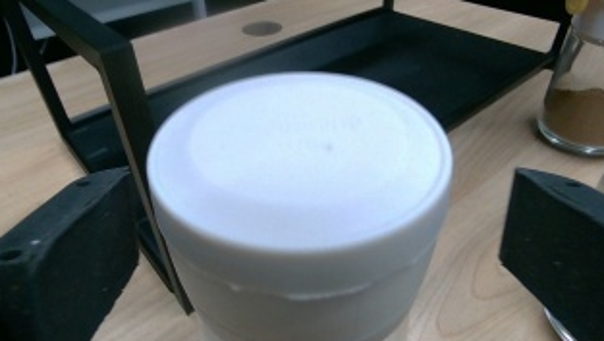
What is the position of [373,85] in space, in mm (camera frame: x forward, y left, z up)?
(94, -16, 19)

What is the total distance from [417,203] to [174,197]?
0.038 m

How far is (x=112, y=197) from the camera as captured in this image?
8.1 cm

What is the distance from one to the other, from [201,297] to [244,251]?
0.83 inches

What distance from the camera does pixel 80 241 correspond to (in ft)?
0.227

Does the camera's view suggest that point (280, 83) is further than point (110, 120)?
No

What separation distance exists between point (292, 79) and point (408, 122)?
1.15 inches

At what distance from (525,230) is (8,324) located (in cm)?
9.5

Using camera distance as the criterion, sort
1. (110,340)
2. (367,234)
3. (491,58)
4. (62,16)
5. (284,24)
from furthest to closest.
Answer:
(284,24) → (491,58) → (110,340) → (62,16) → (367,234)

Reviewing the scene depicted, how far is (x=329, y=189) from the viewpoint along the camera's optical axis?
68 mm

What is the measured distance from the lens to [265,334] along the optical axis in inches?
2.88

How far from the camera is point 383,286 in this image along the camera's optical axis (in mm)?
68

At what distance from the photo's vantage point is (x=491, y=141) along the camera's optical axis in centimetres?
31.5

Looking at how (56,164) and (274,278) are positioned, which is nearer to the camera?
(274,278)

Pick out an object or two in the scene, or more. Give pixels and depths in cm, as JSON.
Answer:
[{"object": "white-lidded jar", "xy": [302, 222], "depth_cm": 6.3}]

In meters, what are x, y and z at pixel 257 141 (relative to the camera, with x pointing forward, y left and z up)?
(0.078, 0.008, 0.005)

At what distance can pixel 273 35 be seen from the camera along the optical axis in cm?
49.0

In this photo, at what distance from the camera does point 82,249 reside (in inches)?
2.76
